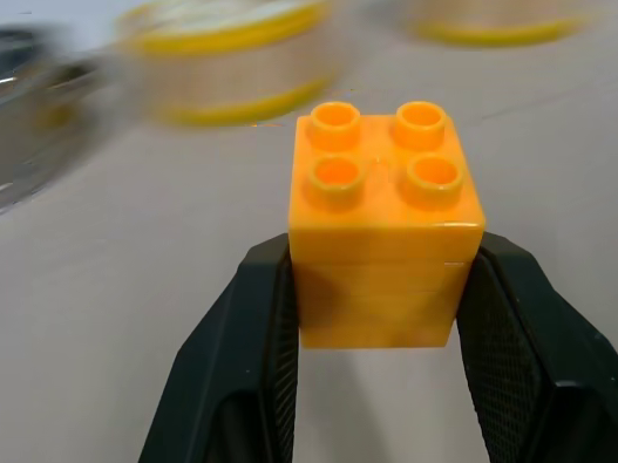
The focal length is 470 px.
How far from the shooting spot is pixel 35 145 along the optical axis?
29.9 centimetres

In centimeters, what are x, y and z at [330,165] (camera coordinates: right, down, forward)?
(0.4, -1.1, 7.7)

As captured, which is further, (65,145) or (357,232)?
(65,145)

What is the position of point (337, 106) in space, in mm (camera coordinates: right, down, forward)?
(5, -23, 85)

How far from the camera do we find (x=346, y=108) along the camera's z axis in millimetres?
84

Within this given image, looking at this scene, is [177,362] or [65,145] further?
[65,145]

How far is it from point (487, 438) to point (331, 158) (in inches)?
2.12

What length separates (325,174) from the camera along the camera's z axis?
0.253ft

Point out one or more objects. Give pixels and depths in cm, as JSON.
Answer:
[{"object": "orange block", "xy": [384, 227], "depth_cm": 7.3}]

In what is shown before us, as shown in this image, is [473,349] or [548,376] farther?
[473,349]

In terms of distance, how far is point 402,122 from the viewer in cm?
8.2

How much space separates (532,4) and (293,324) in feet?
1.232

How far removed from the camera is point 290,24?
30.0 cm

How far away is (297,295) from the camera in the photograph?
0.282 ft

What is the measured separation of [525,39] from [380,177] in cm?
36.0

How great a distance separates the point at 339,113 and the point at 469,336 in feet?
0.156

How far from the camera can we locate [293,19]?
30.3 centimetres

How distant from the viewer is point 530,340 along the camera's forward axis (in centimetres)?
6.0
